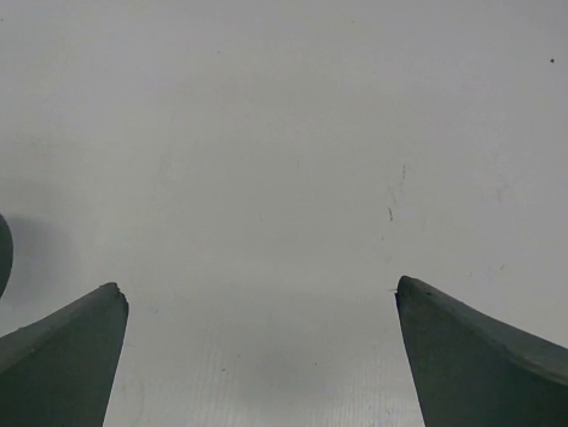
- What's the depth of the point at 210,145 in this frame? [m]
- about 0.454m
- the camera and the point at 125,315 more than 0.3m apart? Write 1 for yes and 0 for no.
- 0
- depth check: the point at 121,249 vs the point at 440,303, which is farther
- the point at 121,249
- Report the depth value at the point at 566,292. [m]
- about 0.405m
